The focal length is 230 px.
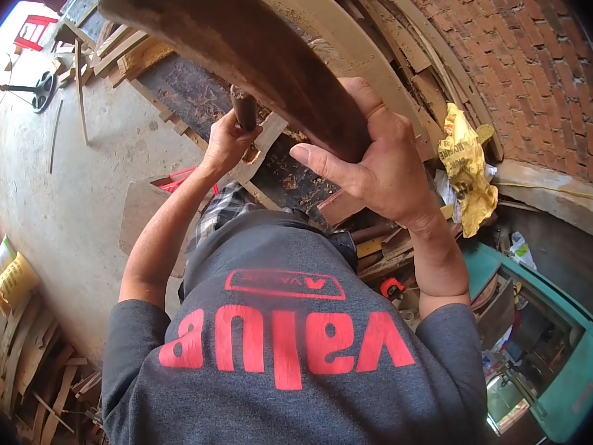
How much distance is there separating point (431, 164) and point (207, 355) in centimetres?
130.9

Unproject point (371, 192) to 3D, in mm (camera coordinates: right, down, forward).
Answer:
(55, -22, 163)

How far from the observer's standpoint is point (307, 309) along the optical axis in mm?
192

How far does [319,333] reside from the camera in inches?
6.98

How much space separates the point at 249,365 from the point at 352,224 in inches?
20.30

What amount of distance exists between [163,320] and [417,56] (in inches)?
54.74

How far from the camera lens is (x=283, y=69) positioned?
102 millimetres

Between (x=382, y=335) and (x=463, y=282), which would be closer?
(x=382, y=335)

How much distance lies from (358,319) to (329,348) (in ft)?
0.13

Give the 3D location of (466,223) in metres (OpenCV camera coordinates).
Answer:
(1.030, 0.003, 1.102)

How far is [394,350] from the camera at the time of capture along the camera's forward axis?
172 mm

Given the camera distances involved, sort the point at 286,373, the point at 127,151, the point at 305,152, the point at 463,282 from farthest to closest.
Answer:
the point at 127,151, the point at 463,282, the point at 305,152, the point at 286,373

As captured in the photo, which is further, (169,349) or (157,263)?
(157,263)

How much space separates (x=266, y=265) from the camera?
25.0cm

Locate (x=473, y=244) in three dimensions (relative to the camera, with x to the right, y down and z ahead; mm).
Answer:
(1344, 168, 1345)

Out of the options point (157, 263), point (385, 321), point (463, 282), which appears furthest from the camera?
point (157, 263)

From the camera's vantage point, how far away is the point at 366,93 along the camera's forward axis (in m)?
0.13

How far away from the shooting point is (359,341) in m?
0.18

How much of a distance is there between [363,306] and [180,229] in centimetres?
26.8

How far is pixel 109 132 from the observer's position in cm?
94.7

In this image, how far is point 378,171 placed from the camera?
15.7 cm

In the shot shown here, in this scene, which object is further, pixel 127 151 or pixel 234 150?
pixel 127 151

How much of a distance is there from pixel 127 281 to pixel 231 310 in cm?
19.5
